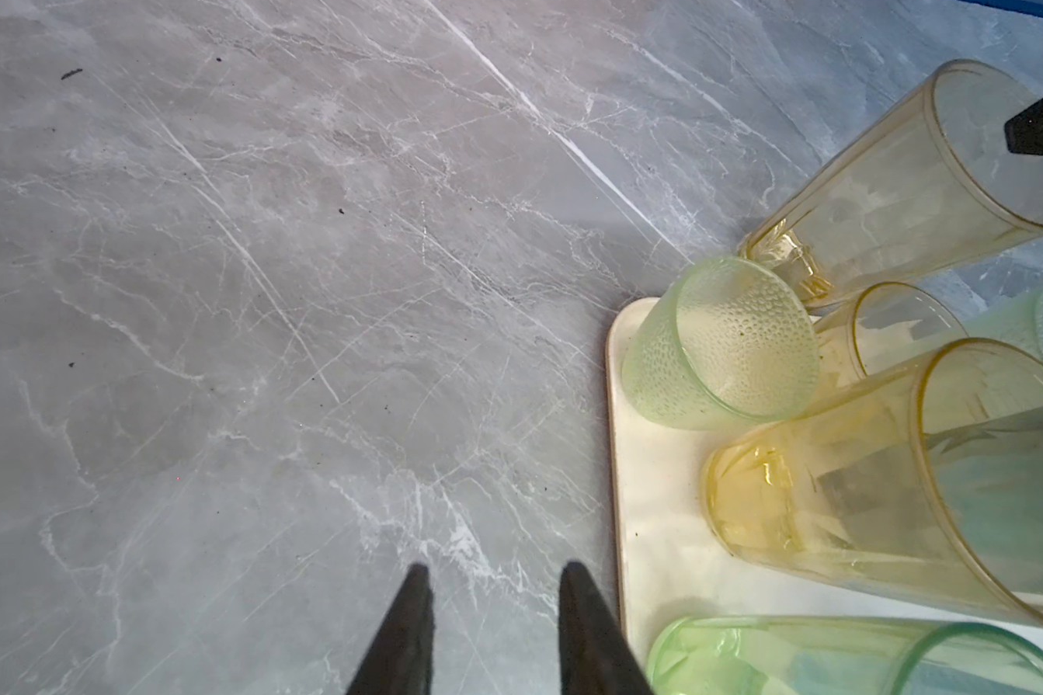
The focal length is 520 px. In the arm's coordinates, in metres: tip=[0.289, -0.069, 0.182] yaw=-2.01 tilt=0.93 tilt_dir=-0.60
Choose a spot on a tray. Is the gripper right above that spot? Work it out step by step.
Tray: at (680, 575)
Spot straight below the gripper: (415, 579)
Error right in the picture ~ 0.134 m
Error up in the picture ~ 0.000 m
Picture right, in the arm's axes = (cos(yaw), sin(yaw)) = (cos(-2.01), sin(-2.01)) = (-0.425, -0.905)
Picture up, in the arm's axes = (-sin(yaw), cos(yaw)) = (0.905, -0.425)
Move = error right * picture right + error up * picture up = 0.134 * (-0.425, -0.905) + 0.000 * (0.905, -0.425) = (-0.057, -0.121) m
New position = tip + move = (0.289, -0.069) + (-0.057, -0.121) = (0.232, -0.190) m
Length of the move = sqrt((-0.057)**2 + (-0.121)**2) = 0.134 m
Lined up (within 0.02 m)? 0.134 >= 0.02, so no
